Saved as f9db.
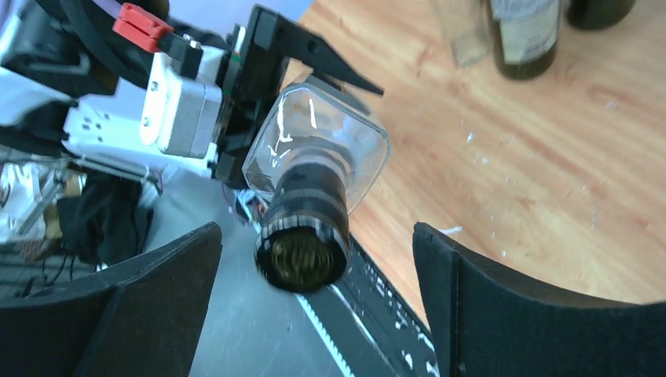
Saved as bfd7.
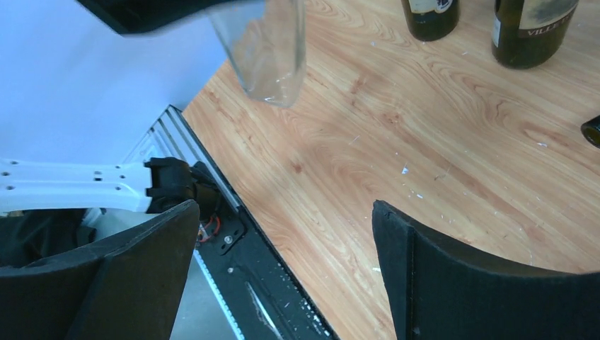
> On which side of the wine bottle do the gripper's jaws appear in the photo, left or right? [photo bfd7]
left
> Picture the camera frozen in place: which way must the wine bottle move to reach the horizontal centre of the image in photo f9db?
left
